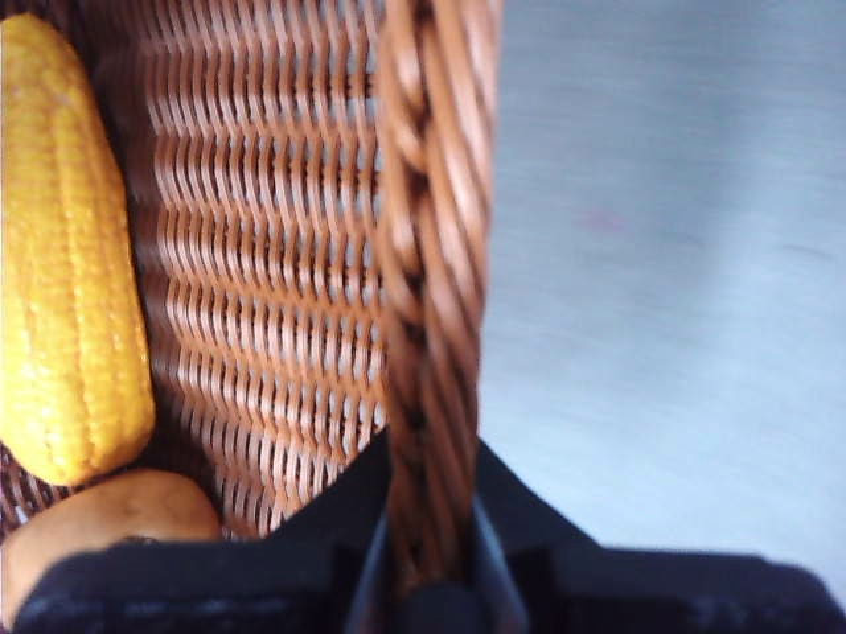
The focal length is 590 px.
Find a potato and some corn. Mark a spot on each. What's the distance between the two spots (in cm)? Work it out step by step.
Potato: pixel (99, 527), depth ≈ 17.2 cm
Corn: pixel (66, 250), depth ≈ 17.6 cm
Difference in the image plane ≈ 8.1 cm
Depth difference = 17.6 − 17.2 = 0.4 cm
Straight-line distance = √(difference in the image plane² + depth difference²) = √(8.1² + 0.4²) = 8.1 cm
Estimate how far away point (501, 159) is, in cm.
29.1
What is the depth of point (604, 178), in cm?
28.4
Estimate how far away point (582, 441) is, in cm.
31.1
